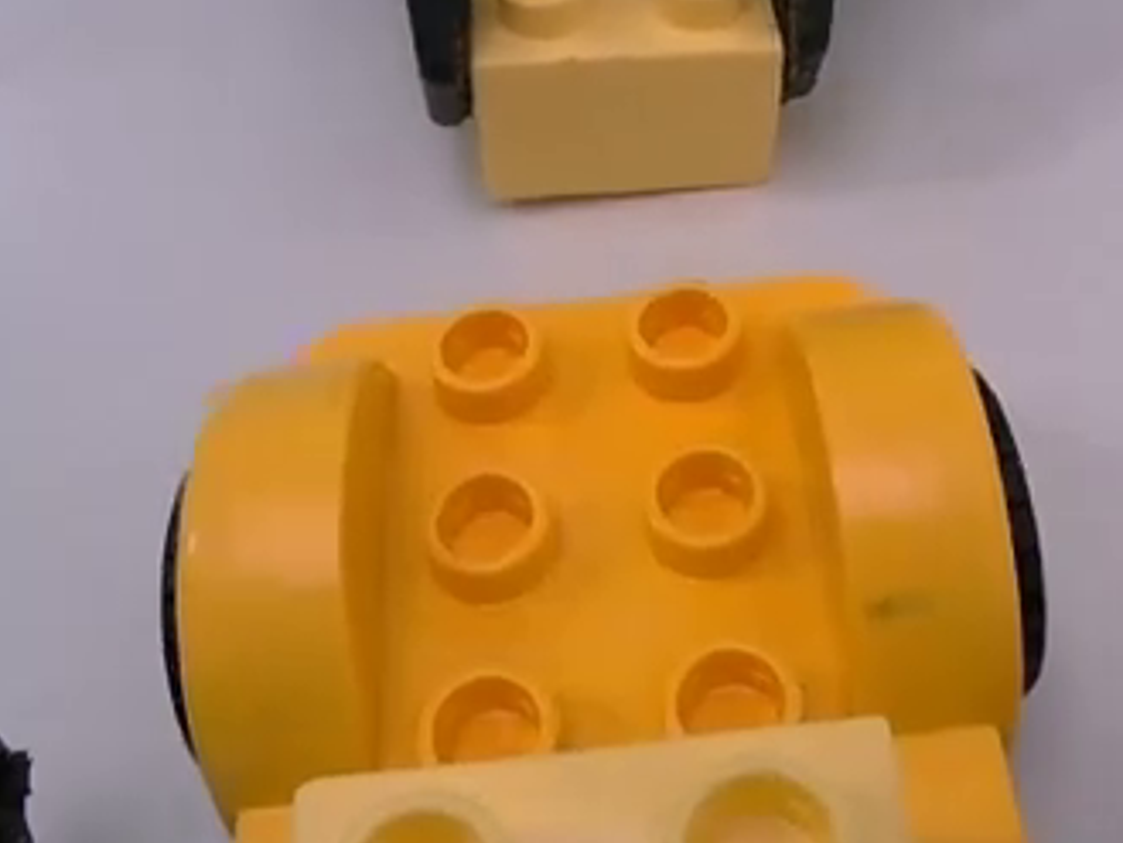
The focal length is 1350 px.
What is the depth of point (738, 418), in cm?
10.6
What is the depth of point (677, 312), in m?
0.111
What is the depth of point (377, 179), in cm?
15.9
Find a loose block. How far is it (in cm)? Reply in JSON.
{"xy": [622, 121], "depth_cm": 14.3}
